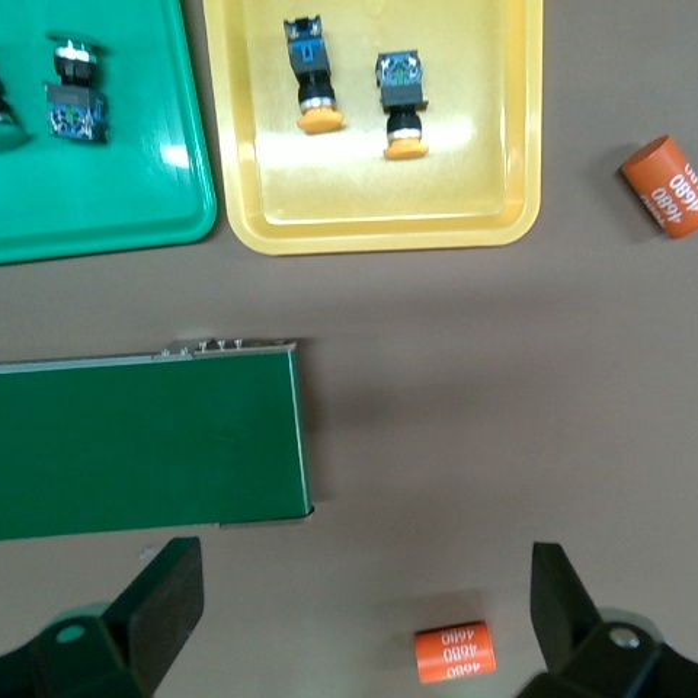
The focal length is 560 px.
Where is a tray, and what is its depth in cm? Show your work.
Pixel: (304, 195)
Endpoints: (220, 127), (540, 127)
Span in pixels = 540 - 220 = 320 px
Real span ~ 26.5 cm
Distance = focal length * real span / span in pixels = 560 * 26.5 / 320 = 46.4 cm
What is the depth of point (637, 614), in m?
0.624
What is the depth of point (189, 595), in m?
0.142
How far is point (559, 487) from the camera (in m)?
0.579
